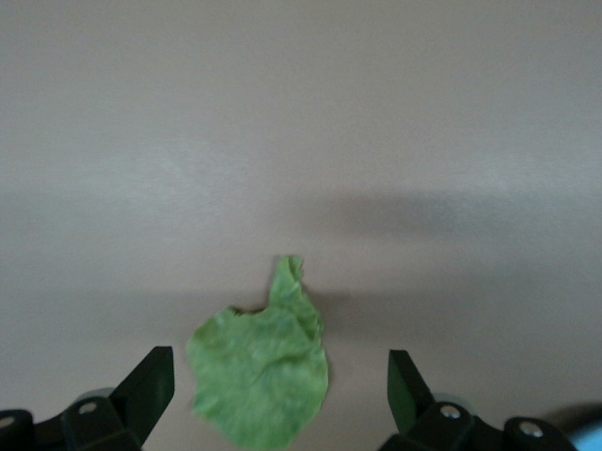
The camera's distance to point x=150, y=220 comes out to 26.6 centimetres.
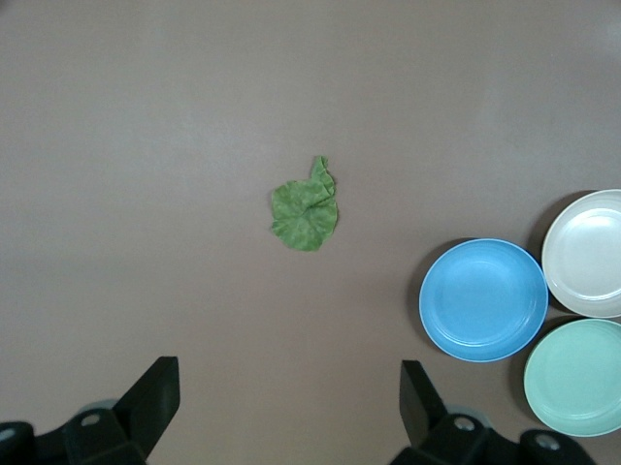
The camera's distance to point x=69, y=139 comes out to 59.0 centimetres.
